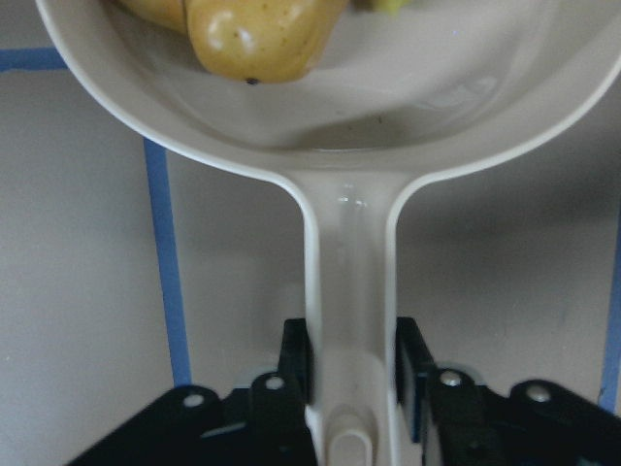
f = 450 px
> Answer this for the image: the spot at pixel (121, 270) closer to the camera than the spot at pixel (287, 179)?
No
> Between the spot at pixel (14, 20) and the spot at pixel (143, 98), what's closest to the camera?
The spot at pixel (143, 98)
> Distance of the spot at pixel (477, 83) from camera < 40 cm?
Yes
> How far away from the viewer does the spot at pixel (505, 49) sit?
Roughly 20.8 cm
